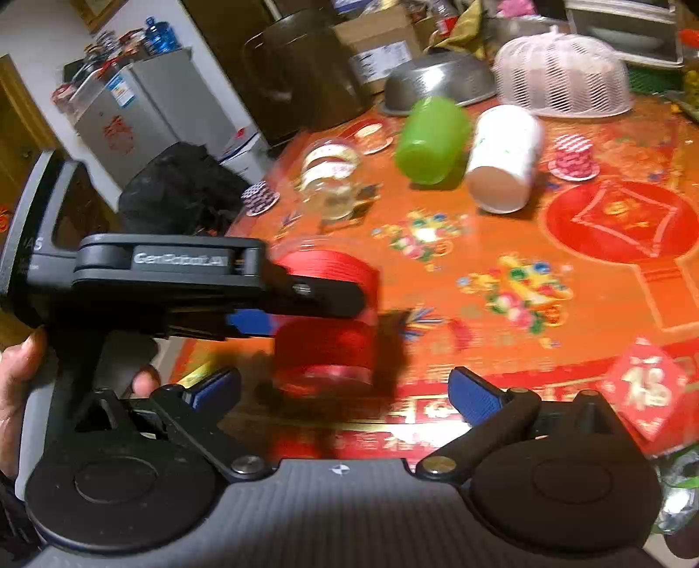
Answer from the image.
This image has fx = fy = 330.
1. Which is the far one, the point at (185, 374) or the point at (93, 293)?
point at (185, 374)
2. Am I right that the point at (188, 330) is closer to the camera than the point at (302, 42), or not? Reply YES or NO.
YES
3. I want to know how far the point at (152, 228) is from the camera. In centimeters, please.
105.0
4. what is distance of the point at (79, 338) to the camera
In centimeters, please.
11.2
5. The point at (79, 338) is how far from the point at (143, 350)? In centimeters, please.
3.4
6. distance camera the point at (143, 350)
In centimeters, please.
13.6
